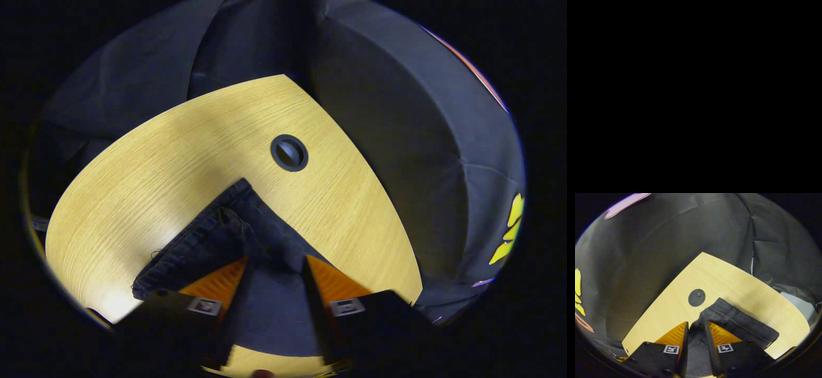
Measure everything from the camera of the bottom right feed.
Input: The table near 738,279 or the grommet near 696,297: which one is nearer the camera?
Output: The table is nearer the lens.
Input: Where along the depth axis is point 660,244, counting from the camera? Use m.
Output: That's 0.237 m.
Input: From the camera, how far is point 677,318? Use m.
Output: The camera is 0.248 m from point 677,318.
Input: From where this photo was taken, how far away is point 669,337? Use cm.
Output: Approximately 8.2 cm.
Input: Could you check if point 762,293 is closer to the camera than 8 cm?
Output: nope
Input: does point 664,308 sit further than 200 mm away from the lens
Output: yep
